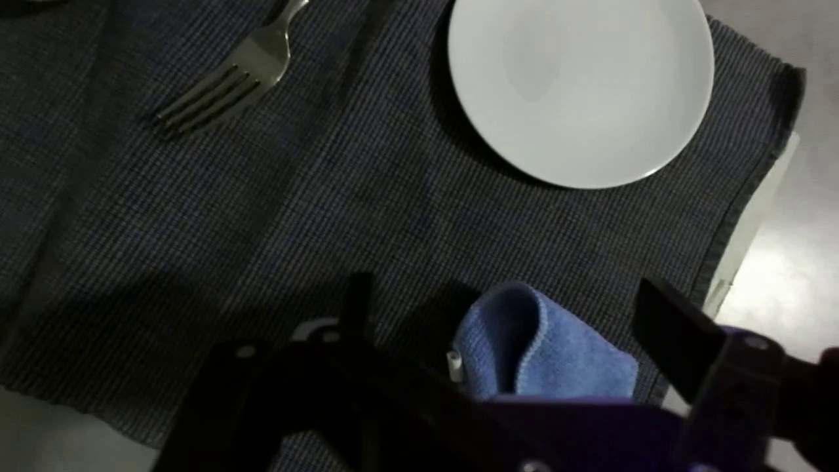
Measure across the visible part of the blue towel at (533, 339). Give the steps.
Physical size ~ 6.9 cm
Edges: (454, 340), (603, 339)
Size in the image = sqrt((603 - 454)**2 + (340 - 339)**2) = 149 px
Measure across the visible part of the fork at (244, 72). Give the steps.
Physical size ~ 2.5 cm
Edges: (229, 55), (263, 94)
Size in the image = sqrt((263 - 229)**2 + (94 - 55)**2) = 52 px
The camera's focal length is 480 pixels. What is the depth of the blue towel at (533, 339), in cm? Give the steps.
Distance = focal length * physical size / size in the image = 480 * 6.9 / 149 = 22.2 cm
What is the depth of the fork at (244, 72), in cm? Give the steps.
Distance = focal length * physical size / size in the image = 480 * 2.5 / 52 = 23.1 cm
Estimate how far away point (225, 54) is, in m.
0.236
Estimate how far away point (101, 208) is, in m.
0.214
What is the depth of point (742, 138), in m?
0.264
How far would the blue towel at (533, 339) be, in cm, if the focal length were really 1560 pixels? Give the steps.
Distance = focal length * physical size / size in the image = 1560 * 6.9 / 149 = 72.2 cm
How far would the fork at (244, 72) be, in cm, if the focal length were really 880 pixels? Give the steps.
Distance = focal length * physical size / size in the image = 880 * 2.5 / 52 = 42.3 cm
